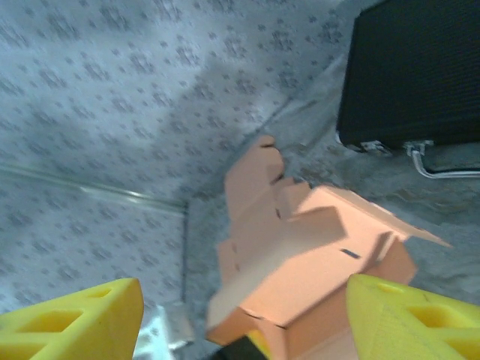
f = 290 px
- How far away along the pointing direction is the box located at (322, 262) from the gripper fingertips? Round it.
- 15 cm
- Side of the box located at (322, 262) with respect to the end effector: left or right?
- right
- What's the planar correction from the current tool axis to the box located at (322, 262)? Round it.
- 8 cm right / 12 cm down
